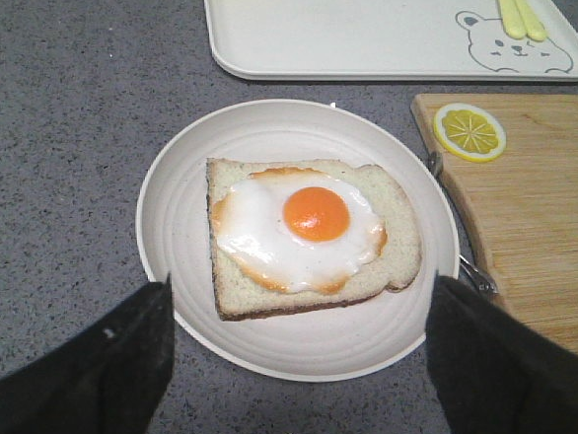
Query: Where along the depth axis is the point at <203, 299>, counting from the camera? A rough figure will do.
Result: 28 centimeters
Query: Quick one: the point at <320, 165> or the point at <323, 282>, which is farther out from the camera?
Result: the point at <320, 165>
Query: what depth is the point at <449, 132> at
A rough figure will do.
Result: 37 centimeters
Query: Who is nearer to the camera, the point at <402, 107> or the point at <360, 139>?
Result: the point at <360, 139>
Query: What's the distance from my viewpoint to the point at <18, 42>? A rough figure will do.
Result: 37 centimeters
